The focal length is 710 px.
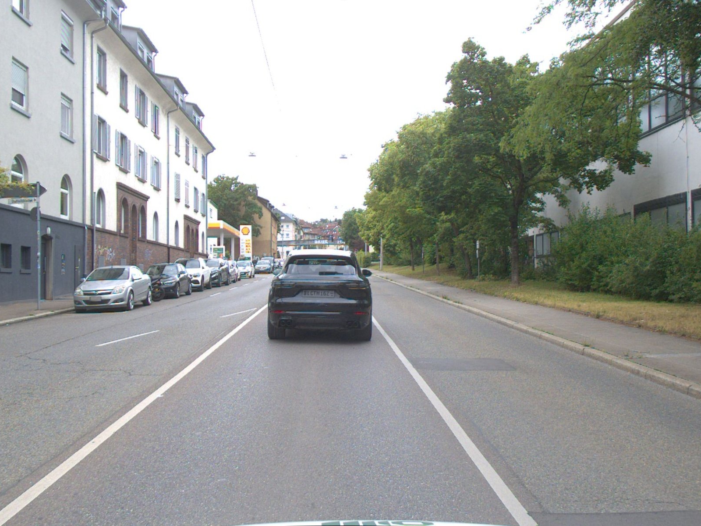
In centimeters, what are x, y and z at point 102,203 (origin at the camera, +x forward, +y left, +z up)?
(3332, 1173, 271)

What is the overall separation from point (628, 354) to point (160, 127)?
38.3 metres

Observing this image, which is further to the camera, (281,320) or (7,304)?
(7,304)

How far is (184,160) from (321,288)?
41798 mm

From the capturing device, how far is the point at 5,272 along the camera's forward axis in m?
22.7

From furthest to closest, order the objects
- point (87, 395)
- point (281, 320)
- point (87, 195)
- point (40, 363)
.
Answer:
point (87, 195) > point (281, 320) > point (40, 363) > point (87, 395)

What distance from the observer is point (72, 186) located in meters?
29.0

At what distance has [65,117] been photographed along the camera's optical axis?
28714 mm

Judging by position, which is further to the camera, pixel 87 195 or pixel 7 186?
pixel 87 195

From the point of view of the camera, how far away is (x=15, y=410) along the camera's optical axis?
7263 millimetres

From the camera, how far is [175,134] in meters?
48.6

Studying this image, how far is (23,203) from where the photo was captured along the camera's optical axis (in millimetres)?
21564

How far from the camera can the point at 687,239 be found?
63.8ft

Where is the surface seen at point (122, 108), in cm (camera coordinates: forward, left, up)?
(3594, 1164, 754)

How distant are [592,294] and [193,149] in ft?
128

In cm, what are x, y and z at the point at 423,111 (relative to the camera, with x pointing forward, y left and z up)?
(5494, -566, 1117)

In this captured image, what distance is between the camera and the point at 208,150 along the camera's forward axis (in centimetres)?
6080

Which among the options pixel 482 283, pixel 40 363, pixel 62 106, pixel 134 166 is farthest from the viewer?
pixel 134 166

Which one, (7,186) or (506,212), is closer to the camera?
(7,186)

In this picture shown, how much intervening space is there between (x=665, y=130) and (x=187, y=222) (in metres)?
35.5

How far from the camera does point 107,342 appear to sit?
13366 millimetres

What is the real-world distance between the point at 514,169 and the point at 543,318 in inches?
624

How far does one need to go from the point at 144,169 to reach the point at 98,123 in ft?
27.9
